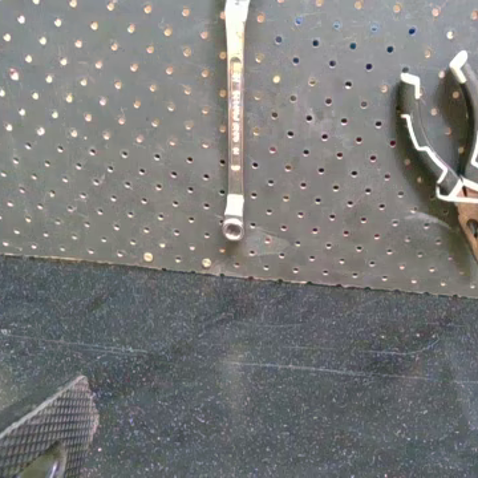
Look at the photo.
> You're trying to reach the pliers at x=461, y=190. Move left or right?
right
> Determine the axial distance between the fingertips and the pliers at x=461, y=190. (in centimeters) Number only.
24.0
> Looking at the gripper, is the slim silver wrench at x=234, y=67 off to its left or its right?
left
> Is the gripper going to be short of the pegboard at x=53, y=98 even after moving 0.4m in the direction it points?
No
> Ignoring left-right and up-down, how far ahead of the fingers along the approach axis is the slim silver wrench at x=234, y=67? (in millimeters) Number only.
247
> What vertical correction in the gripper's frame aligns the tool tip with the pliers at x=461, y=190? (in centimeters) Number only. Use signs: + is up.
-3.6
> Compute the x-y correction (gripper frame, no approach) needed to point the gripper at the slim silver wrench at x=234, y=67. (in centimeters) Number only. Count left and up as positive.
(+5.5, +4.8)
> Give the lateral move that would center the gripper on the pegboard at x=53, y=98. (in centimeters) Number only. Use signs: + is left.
+19.6
